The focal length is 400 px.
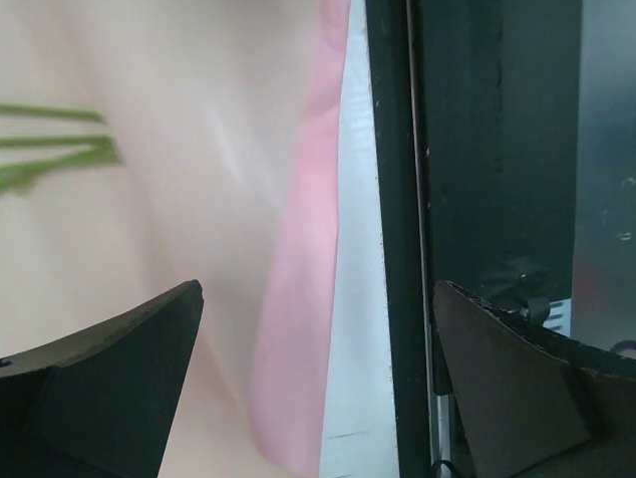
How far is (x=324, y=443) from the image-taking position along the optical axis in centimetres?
32.2

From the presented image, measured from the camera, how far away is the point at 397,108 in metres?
0.283

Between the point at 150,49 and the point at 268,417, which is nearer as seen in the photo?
the point at 150,49

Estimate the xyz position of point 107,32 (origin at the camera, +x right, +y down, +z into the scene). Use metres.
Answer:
(-0.127, -0.124, 0.237)

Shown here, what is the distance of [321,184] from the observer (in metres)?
0.280

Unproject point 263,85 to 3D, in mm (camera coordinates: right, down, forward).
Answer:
(-36, -100, 258)

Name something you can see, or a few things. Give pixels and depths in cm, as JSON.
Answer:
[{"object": "black rail", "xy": [395, 199], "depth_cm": 29.5}]

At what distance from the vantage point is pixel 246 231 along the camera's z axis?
0.906 ft

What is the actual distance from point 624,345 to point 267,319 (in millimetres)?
338

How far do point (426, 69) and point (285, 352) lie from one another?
0.232m

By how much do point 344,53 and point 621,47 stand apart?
22.1cm

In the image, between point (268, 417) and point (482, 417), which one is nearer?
point (482, 417)

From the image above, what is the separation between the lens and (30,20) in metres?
0.230

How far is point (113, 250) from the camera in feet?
0.855

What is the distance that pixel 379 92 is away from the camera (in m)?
0.278

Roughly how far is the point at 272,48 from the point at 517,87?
0.603ft

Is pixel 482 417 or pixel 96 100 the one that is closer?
pixel 482 417

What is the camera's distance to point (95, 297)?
26.4cm
